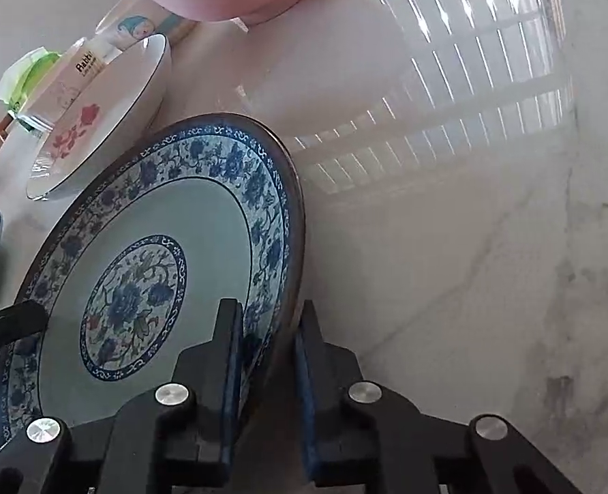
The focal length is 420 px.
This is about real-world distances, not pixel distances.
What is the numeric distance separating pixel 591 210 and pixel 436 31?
116 millimetres

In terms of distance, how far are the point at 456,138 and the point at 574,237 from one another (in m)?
0.057

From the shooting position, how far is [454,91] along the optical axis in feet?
0.490

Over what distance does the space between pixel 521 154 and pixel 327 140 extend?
0.082 m

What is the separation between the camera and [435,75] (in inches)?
6.26

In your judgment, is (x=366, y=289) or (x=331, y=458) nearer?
(x=331, y=458)

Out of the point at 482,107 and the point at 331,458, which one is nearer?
the point at 331,458

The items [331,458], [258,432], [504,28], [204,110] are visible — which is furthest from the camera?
[204,110]

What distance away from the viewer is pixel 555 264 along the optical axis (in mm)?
101

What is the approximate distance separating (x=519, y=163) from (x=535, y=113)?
0.073 feet

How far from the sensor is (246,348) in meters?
0.115

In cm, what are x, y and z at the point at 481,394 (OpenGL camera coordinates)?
(4.6, -3.8, -9.7)

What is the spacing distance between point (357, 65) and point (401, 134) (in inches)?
2.30

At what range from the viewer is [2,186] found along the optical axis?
0.519m

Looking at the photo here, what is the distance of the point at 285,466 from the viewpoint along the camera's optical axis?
11.4 centimetres

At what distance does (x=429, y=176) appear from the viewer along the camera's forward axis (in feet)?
0.453

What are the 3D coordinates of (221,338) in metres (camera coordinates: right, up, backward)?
(-0.021, -0.023, -0.103)

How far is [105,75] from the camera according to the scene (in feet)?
1.141

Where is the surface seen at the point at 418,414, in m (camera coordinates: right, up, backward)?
(0.023, -0.033, -0.076)

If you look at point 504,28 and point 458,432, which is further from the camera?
point 504,28

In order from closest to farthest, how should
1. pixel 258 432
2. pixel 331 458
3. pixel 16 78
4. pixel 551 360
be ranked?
1. pixel 331 458
2. pixel 551 360
3. pixel 258 432
4. pixel 16 78

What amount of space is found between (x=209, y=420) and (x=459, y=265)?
81 millimetres

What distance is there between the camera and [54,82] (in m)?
0.330
